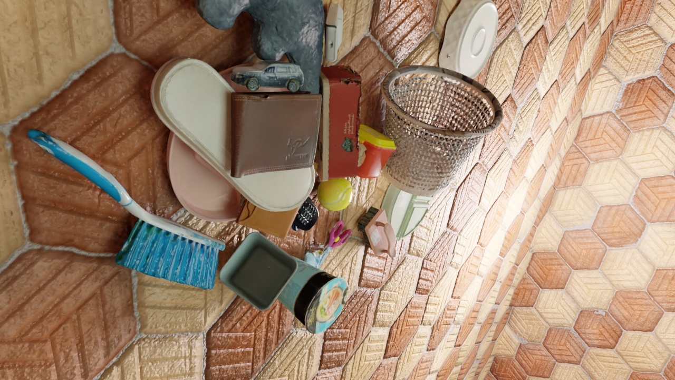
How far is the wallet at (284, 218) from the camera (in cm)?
72.6
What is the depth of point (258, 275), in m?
0.71
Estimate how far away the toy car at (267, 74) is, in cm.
58.4
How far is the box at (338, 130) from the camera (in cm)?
76.3
